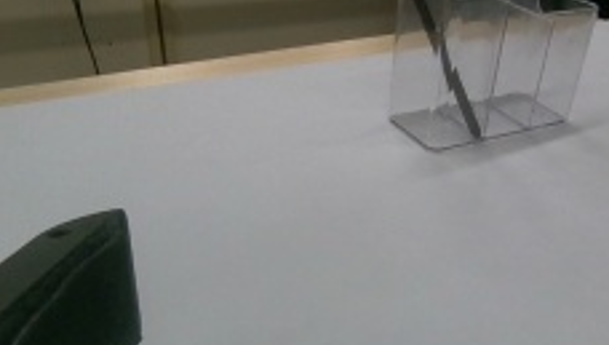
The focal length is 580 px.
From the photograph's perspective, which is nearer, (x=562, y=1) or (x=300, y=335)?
(x=300, y=335)

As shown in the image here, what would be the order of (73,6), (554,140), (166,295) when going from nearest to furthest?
(166,295)
(554,140)
(73,6)

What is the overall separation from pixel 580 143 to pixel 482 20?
4.82 inches

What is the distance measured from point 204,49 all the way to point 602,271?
57.19 inches

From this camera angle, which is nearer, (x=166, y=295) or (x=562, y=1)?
(x=166, y=295)

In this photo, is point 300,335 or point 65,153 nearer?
point 300,335

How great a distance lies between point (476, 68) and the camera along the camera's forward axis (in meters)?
0.353

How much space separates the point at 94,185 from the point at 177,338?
0.133 metres

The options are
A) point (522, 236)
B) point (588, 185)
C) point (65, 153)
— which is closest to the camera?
point (522, 236)

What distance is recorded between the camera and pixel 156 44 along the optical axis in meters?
1.533

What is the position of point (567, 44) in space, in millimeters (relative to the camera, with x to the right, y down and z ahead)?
(176, -85, 374)

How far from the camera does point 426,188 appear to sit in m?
0.337

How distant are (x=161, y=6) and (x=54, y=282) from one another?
60.26 inches

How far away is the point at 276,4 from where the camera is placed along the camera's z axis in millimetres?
1646

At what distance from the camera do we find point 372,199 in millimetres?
327

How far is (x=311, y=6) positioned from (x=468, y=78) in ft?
4.628

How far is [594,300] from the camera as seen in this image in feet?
0.835

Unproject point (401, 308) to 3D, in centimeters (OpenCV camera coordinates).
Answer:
(4.3, 6.0, 25.1)

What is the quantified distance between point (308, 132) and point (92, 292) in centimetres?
32.2

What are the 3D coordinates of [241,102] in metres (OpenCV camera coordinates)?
(-0.045, -0.051, 0.434)

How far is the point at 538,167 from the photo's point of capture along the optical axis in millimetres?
358

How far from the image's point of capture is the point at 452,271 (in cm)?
27.2

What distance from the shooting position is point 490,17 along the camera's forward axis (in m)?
0.338
